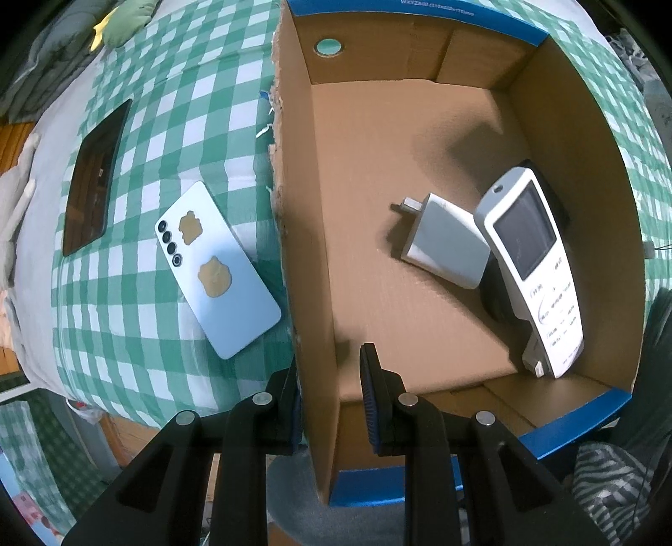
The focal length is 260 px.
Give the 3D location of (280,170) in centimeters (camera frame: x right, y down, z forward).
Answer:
(-1.8, -3.9, 8.2)

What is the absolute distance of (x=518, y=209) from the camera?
0.087 m

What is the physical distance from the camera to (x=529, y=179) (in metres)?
0.082

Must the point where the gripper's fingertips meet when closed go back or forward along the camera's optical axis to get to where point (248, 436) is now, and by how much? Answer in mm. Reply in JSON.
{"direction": "back", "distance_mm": 71}

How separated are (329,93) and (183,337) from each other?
0.866ft

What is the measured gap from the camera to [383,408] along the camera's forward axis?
0.245 ft

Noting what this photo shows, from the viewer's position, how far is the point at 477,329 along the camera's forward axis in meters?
0.184

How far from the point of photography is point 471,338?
184 millimetres

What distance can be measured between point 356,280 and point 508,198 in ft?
0.412

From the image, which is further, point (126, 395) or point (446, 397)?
point (126, 395)

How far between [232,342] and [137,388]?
159 millimetres

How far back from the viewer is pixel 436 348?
7.37 inches

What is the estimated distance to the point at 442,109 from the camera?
0.182 m

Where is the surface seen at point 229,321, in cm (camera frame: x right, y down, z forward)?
(-8.4, 3.2, 19.8)

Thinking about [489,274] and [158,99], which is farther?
[158,99]

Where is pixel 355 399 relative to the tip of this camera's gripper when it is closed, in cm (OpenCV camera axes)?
(1.9, 5.9, 6.0)

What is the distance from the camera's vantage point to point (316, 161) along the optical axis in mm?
178

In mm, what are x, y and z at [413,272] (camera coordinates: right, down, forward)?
(63, -7, 188)

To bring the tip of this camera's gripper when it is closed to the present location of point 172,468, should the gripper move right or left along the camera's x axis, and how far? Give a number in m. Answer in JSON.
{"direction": "left", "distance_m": 0.041}

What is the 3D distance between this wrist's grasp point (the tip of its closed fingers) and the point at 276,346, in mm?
80

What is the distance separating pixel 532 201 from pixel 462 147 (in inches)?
5.04

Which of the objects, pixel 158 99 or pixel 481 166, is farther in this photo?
pixel 158 99

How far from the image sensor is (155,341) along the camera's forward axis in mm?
209

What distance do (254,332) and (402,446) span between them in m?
0.156

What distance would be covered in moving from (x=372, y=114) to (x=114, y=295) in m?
0.329
